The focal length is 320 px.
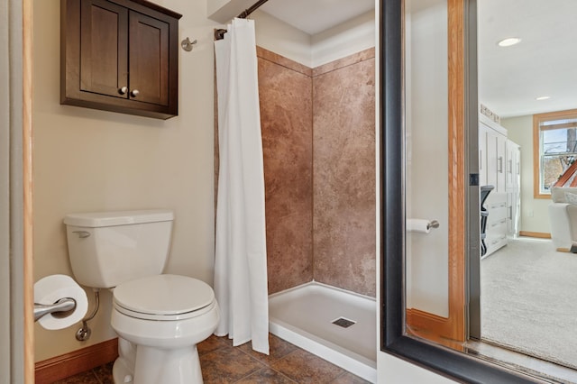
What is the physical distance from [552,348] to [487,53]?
1.14 meters

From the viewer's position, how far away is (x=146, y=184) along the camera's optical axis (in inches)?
75.6

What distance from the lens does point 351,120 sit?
2.62 m

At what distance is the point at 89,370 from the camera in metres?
1.69

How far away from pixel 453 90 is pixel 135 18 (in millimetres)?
1651

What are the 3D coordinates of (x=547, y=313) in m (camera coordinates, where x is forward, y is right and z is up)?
(1.15, 0.92, -0.43)

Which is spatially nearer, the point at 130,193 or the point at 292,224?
the point at 130,193

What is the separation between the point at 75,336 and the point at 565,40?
2498 mm

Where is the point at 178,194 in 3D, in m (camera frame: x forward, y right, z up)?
(2.06, -0.71, -0.01)

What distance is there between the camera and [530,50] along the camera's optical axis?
1.23 meters

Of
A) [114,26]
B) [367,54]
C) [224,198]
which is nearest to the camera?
[114,26]

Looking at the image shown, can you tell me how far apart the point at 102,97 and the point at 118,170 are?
1.34 feet

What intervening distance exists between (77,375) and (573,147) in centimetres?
242

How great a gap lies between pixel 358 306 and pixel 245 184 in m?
1.38

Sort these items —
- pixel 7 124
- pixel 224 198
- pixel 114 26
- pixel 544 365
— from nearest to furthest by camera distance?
1. pixel 7 124
2. pixel 544 365
3. pixel 114 26
4. pixel 224 198

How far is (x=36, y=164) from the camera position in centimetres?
155

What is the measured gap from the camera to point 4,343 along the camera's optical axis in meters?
0.28

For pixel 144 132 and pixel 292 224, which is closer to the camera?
pixel 144 132

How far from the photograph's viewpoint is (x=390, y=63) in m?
1.39

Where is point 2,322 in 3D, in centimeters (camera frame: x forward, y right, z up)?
(28, -24, -11)

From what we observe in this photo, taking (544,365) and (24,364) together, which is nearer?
(24,364)

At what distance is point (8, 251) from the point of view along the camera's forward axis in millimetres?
283

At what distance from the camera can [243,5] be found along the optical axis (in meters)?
2.05
